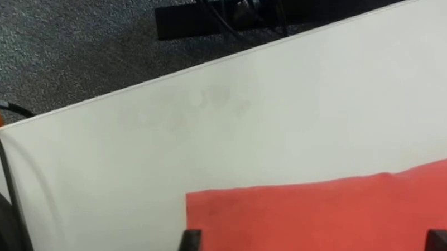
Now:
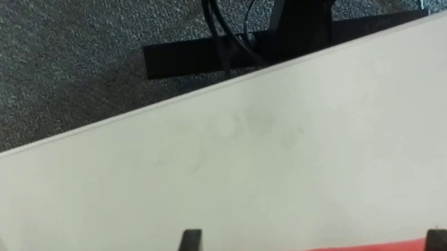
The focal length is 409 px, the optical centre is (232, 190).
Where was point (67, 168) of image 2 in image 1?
[86, 126]
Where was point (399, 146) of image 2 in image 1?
[319, 116]
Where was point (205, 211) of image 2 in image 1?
[181, 159]
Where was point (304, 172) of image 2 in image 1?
[251, 133]
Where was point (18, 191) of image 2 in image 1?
[54, 141]
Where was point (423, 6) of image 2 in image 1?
out of view
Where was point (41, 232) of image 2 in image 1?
[69, 170]
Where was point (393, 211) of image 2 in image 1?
[312, 162]
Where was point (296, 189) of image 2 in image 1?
[245, 145]
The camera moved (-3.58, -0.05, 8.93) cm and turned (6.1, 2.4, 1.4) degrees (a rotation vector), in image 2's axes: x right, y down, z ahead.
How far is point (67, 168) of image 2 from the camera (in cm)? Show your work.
In image 1: (86, 126)
Lens distortion: small
Without the rotation = (86, 126) rotated by (-6.1, -2.4, -1.4) degrees = (67, 173)
Disparity in y = 173 - 168 = 5 px, too small to triangulate
Depth ~ 20.6 cm
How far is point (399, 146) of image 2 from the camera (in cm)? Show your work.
In image 1: (319, 116)
Lens distortion: small
Without the rotation = (319, 116) rotated by (-6.1, -2.4, -1.4) degrees = (299, 159)
Disparity in x = 299 - 399 = -100 px
Pixels from centre = 299 - 232 = 67 px
Depth = (focal length * move right - pixels from centre * move ahead) / disparity = (409 * (-3.58) - 67 * 8.93) / (-100) = (-1464.22 - 598.31) / (-100) = -2062.53 / (-100) = 20.6 cm
